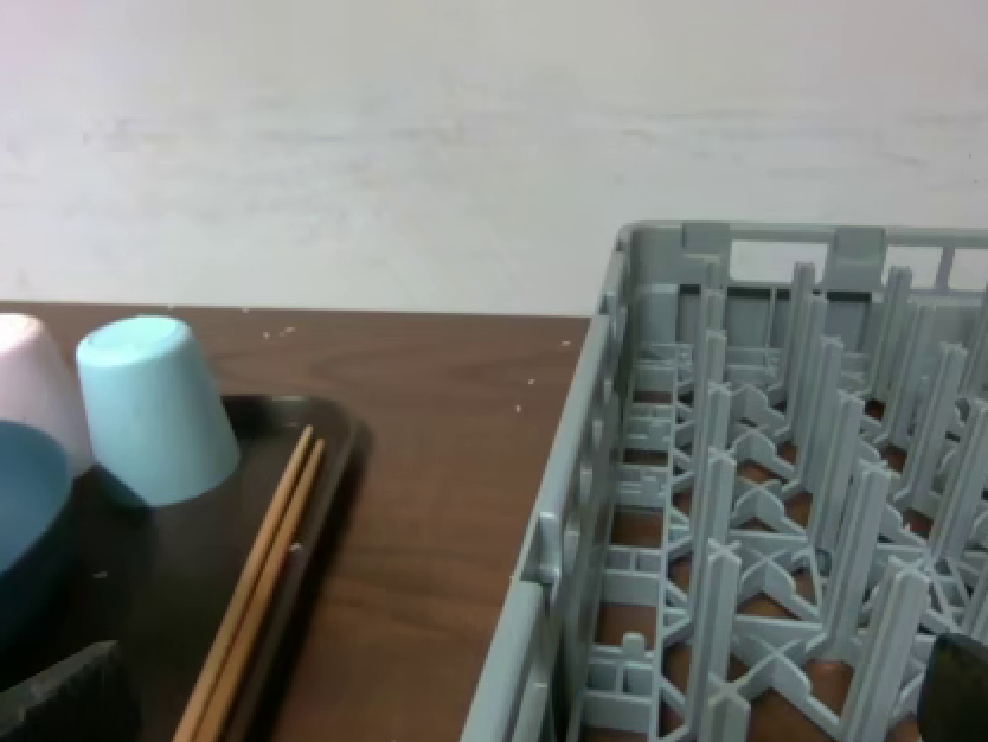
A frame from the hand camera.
(1) If I'm looking through this camera, how far away is the chopsticks at column 242, row 629?
(A) 19.3 cm (B) 32.1 cm
Solution: (B) 32.1 cm
(2) If I'm looking through this camera, how far away is the rack at column 847, row 548?
(A) 52.3 cm (B) 95.3 cm (C) 28.7 cm
Solution: (C) 28.7 cm
(3) distance left right from fingers to the chopsticks at column 242, row 629?
(A) right 12.2 cm (B) left 12.2 cm
Solution: (B) left 12.2 cm
(4) Say whether the arm needs to shift left or right to align with the rack at column 847, row 548.
(A) right (B) left
Solution: (A) right
